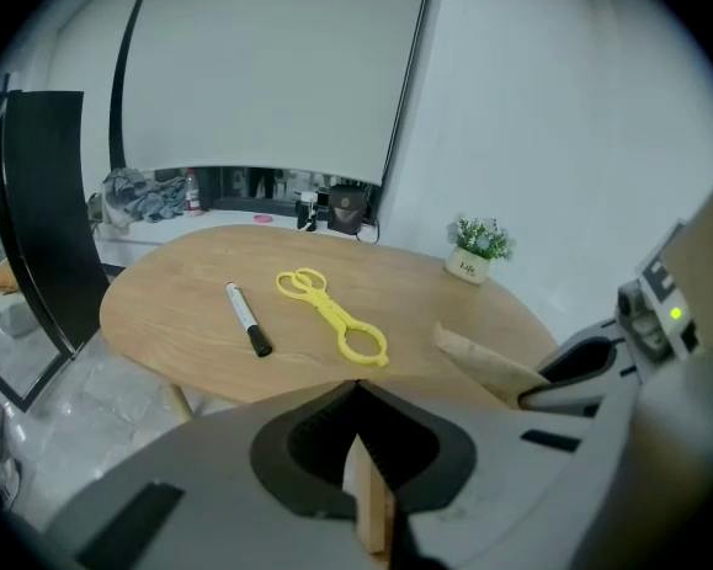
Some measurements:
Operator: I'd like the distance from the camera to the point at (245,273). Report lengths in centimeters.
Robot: Somewhere near 30.8 cm.
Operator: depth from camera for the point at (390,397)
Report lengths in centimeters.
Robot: Approximately 8.4 cm.
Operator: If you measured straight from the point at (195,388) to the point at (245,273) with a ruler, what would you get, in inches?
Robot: 8.5 in or so.
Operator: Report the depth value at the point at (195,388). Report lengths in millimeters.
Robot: That's 136 mm.
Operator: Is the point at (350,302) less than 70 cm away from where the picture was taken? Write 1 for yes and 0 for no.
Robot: 1
